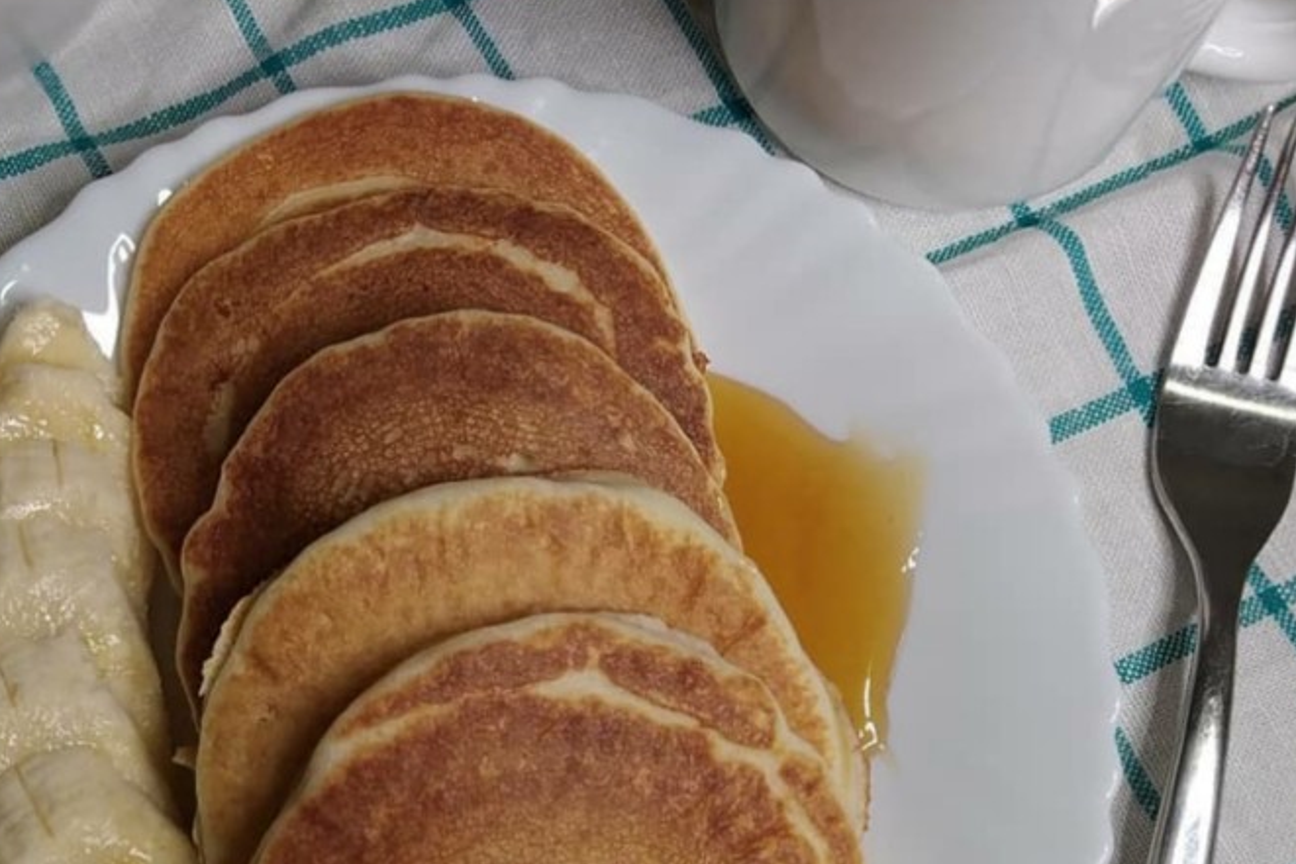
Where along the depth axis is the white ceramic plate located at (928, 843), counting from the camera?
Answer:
45.9 centimetres
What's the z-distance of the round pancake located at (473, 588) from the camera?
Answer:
43.0 centimetres
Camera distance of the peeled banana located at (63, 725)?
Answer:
45.0 centimetres
